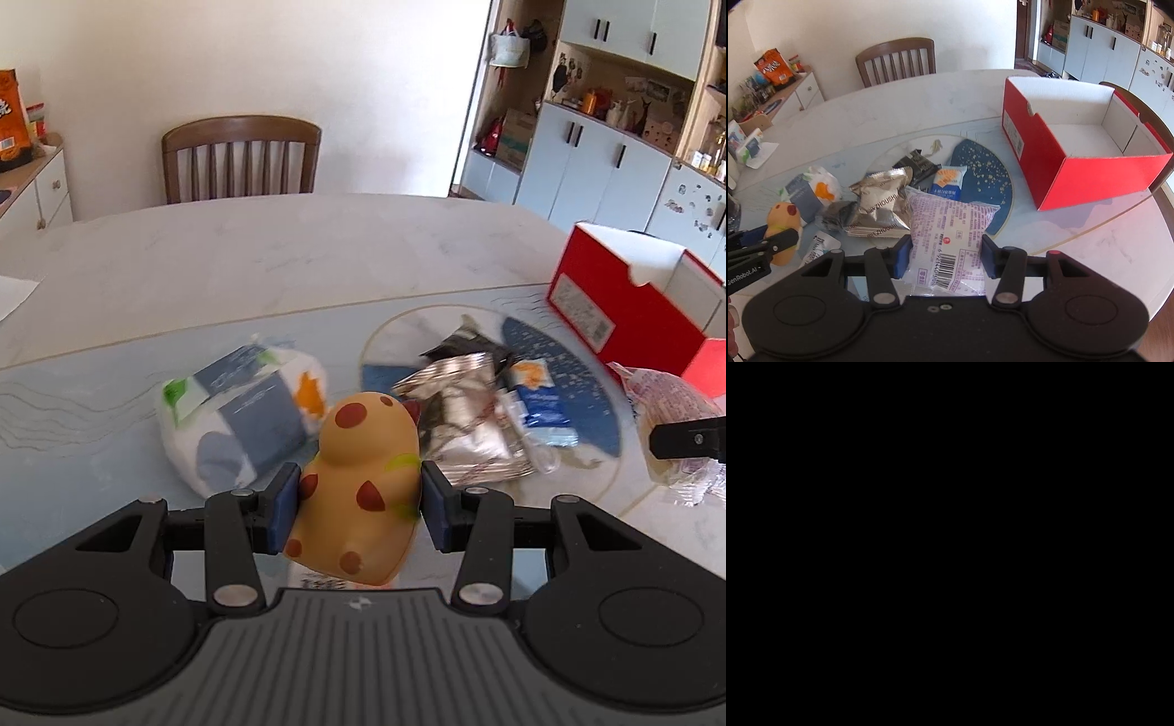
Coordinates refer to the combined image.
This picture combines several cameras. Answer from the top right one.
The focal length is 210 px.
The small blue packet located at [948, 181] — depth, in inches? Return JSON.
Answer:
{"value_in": 12.0}
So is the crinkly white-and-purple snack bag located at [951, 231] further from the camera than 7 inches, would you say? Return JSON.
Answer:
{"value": false}
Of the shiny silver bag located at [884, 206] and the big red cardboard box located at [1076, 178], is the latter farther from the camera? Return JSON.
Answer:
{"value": false}
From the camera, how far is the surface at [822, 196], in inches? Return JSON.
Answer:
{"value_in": 11.4}
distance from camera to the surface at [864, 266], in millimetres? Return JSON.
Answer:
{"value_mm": 83}
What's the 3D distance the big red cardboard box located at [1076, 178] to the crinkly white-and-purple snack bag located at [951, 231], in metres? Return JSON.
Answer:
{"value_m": 0.186}
